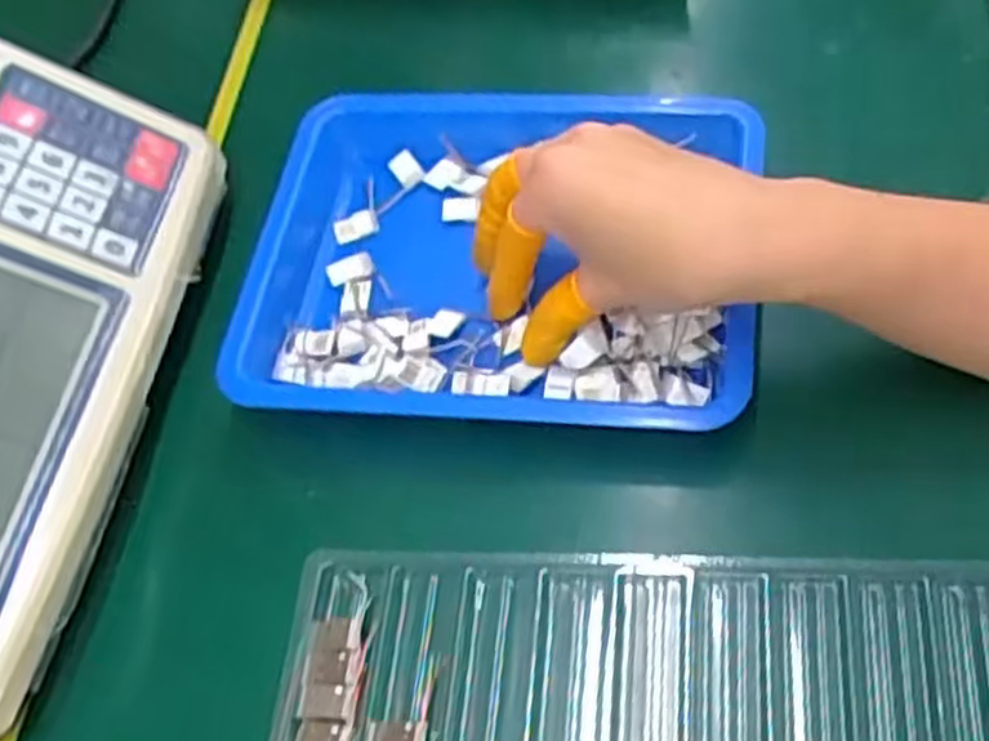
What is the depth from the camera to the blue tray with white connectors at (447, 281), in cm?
41.8
